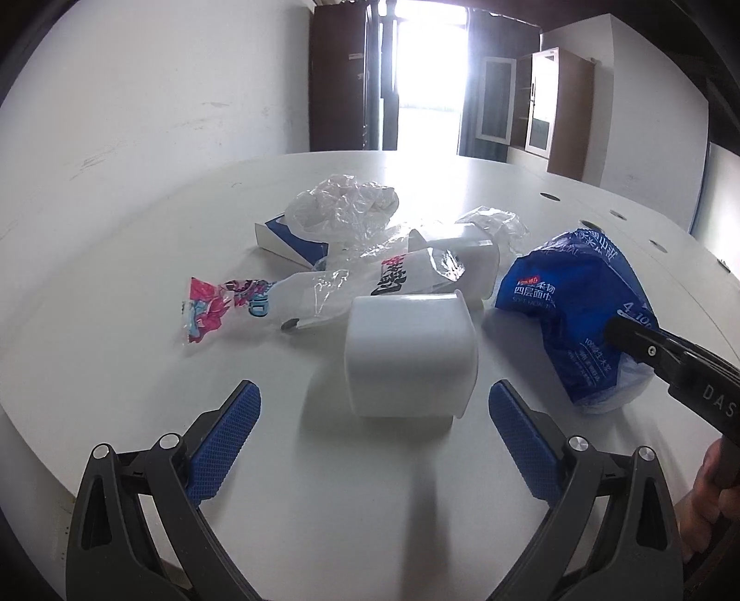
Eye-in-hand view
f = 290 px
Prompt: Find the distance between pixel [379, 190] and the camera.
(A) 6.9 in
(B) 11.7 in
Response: (B) 11.7 in

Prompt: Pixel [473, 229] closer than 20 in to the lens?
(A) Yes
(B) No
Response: (A) Yes

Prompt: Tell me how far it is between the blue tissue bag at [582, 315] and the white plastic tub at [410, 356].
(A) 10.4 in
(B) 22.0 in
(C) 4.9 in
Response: (C) 4.9 in

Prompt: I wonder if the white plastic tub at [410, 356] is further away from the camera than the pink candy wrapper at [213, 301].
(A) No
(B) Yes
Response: (A) No

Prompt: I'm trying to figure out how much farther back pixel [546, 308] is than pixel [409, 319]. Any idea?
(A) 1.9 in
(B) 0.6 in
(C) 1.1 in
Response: (A) 1.9 in

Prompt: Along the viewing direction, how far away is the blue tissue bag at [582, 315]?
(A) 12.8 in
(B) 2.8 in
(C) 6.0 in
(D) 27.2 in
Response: (C) 6.0 in

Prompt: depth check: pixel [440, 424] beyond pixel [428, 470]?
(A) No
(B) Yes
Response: (B) Yes

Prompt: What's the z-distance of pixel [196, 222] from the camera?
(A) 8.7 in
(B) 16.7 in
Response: (B) 16.7 in

